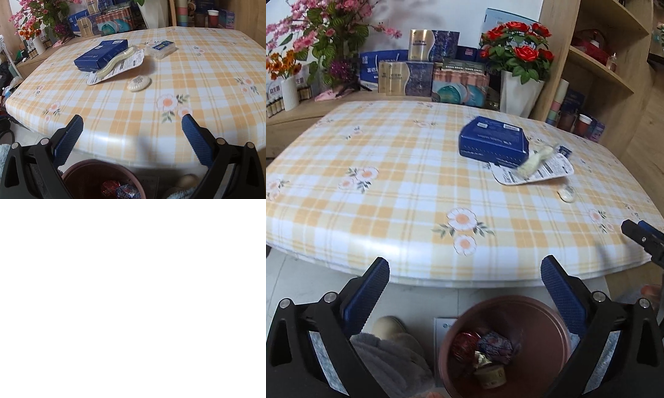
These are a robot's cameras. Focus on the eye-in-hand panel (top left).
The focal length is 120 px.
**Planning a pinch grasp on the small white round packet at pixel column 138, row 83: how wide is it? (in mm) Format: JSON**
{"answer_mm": 32}

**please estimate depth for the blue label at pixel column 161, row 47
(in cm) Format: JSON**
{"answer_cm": 33.2}

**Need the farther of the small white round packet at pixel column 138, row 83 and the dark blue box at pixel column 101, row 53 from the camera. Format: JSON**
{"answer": "dark blue box"}

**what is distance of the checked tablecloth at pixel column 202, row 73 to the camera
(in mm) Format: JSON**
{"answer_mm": 254}

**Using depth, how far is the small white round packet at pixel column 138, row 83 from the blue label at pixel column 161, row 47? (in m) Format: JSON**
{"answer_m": 0.144}

